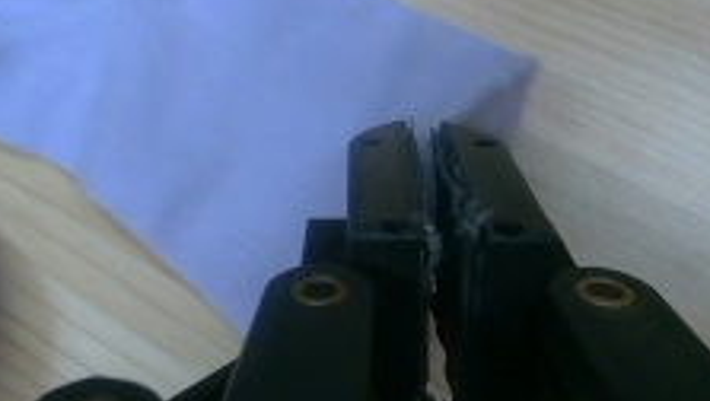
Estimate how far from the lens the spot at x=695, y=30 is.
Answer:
About 6.4 inches.
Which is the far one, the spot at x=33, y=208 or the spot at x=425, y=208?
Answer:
The spot at x=33, y=208.
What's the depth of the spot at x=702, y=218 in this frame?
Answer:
About 6.2 inches.
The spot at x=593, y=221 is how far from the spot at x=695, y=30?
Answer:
About 2.1 inches.
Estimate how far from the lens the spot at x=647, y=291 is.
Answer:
About 2.9 inches.
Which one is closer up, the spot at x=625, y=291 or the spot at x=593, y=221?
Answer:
The spot at x=625, y=291.
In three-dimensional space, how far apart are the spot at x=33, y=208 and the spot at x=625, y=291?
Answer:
About 5.5 inches.
